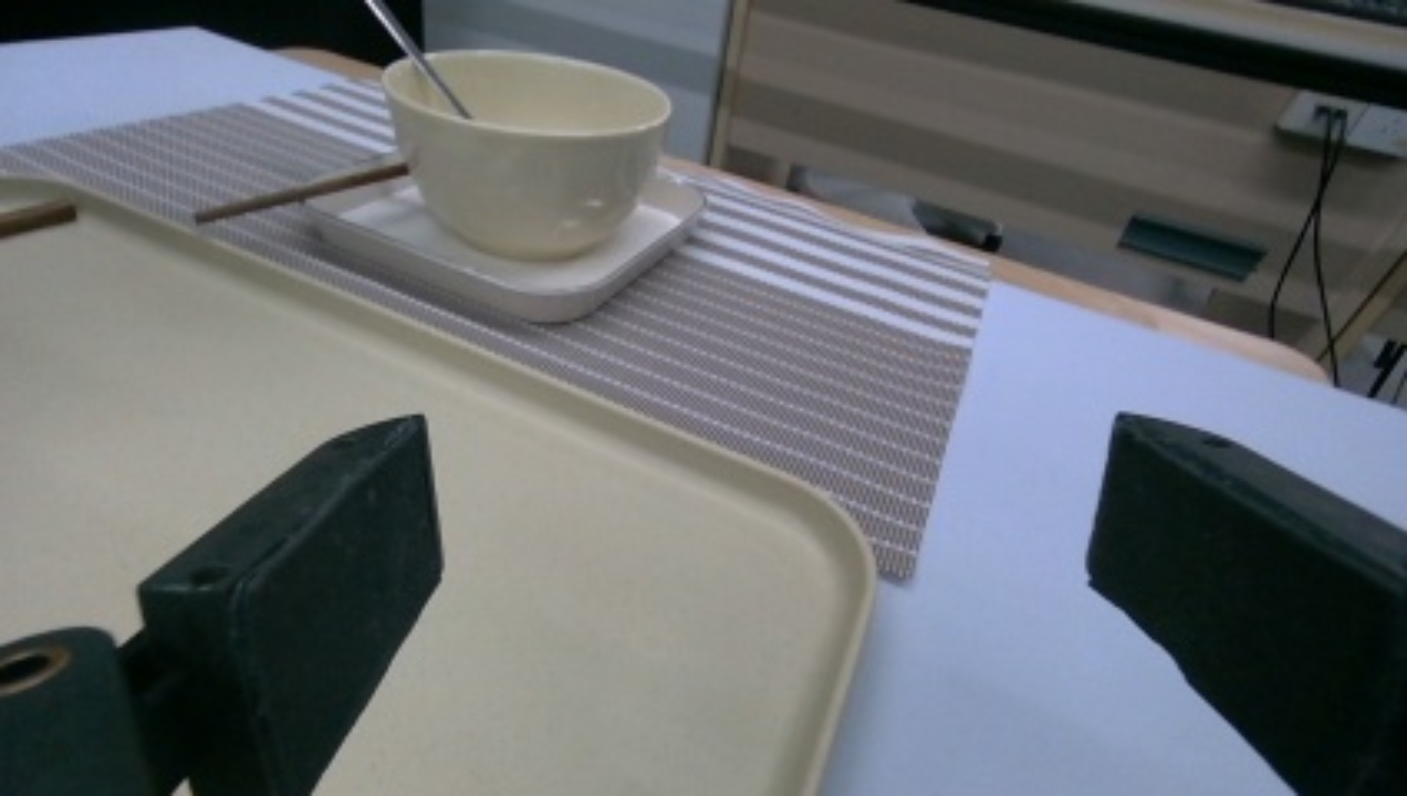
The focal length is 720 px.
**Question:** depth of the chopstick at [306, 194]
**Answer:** roughly 31.1 cm

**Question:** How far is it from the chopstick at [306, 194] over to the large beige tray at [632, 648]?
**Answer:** roughly 25.5 cm

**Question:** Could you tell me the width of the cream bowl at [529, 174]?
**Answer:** roughly 10.2 cm

